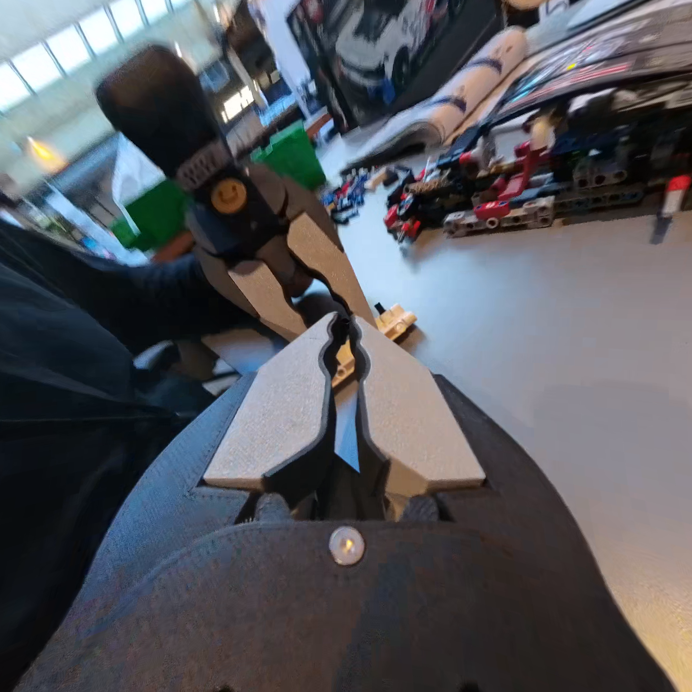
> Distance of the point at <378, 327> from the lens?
around 20.1 centimeters
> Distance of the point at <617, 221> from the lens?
around 16.3 centimeters
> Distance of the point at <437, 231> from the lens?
around 25.7 centimeters
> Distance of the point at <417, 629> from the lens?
around 4.1 centimeters
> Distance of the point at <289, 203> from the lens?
around 20.4 centimeters
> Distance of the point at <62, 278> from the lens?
around 28.8 centimeters
